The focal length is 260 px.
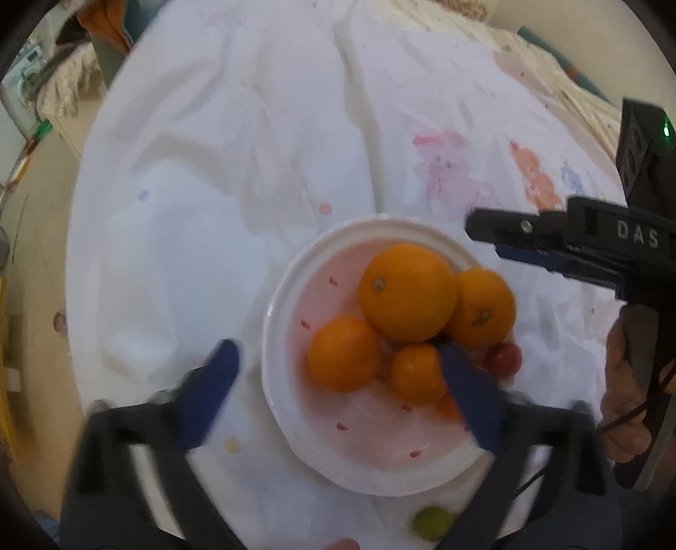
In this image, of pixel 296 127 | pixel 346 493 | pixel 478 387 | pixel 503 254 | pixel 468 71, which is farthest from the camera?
pixel 468 71

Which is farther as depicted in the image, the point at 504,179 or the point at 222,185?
the point at 504,179

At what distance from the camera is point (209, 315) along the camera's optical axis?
0.146m

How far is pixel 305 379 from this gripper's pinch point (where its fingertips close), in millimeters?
41

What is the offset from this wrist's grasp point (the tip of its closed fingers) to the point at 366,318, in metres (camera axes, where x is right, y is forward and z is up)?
(0.017, 0.030, 0.006)

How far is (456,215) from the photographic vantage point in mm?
228

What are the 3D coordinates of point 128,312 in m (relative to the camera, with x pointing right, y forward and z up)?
(-0.136, 0.125, -0.026)

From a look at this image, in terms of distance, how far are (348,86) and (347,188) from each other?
0.157 meters

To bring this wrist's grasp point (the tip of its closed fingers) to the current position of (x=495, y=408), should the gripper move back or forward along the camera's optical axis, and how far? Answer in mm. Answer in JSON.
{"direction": "back", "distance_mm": 70}

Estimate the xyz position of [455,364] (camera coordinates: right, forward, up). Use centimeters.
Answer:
(4.3, 8.6, -3.5)

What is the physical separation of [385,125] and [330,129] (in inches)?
2.49

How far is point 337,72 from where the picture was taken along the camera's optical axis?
0.257m

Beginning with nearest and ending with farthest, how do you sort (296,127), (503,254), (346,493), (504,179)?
(346,493) < (503,254) < (296,127) < (504,179)

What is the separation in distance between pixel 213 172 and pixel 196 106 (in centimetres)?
8.3

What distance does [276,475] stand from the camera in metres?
0.119

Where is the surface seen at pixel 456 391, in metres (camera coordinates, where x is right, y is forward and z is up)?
(0.041, 0.078, -0.042)

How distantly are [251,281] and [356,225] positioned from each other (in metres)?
0.081

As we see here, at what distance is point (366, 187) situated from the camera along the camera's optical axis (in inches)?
8.34

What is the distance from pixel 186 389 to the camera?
0.226 feet

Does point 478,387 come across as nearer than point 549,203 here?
Yes

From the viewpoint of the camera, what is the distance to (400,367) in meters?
0.146

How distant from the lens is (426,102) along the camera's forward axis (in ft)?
0.936

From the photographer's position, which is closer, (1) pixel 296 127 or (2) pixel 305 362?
(2) pixel 305 362

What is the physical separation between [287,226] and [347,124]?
134 mm

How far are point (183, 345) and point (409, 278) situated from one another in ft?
0.460

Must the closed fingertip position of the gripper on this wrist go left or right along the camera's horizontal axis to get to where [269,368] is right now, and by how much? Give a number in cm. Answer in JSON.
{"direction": "left", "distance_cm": 3.8}

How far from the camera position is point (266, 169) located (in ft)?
0.637
